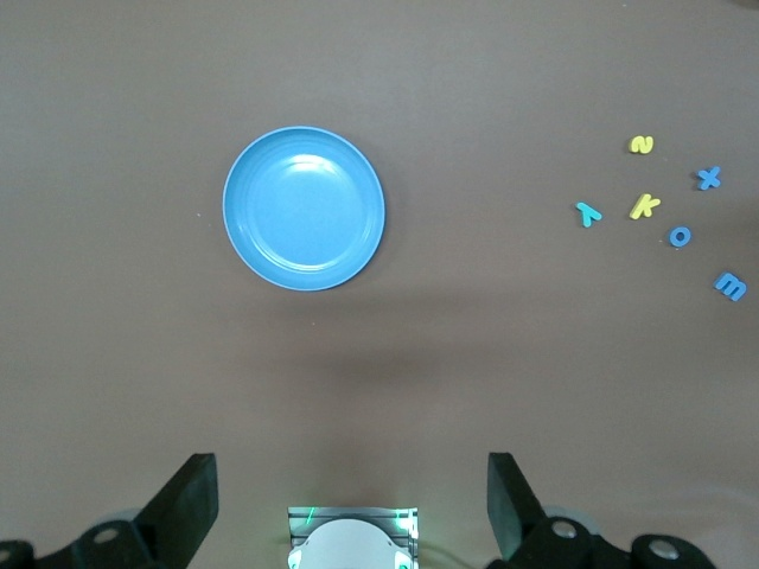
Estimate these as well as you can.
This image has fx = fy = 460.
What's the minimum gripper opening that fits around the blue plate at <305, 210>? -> 20 cm.
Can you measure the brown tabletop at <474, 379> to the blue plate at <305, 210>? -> 32 cm.
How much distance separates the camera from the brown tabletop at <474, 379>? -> 63 cm.
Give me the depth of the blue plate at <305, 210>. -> 57 cm.
